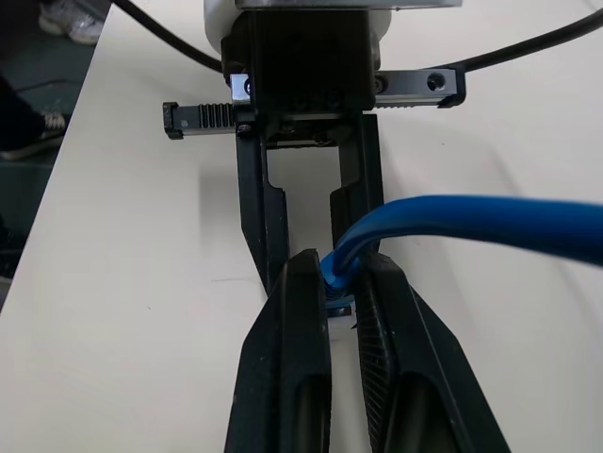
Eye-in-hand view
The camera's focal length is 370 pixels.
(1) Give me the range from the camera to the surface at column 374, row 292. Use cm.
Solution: About 7.4 cm.
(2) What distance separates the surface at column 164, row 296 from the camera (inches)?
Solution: 6.1 in, roughly.
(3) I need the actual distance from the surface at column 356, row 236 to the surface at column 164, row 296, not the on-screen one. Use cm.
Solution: Approximately 11.2 cm.
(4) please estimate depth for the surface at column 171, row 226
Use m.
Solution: Roughly 0.169 m from the viewpoint.
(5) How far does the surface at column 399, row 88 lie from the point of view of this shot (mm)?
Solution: About 121 mm.
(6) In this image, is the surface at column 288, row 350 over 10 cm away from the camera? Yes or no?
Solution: no
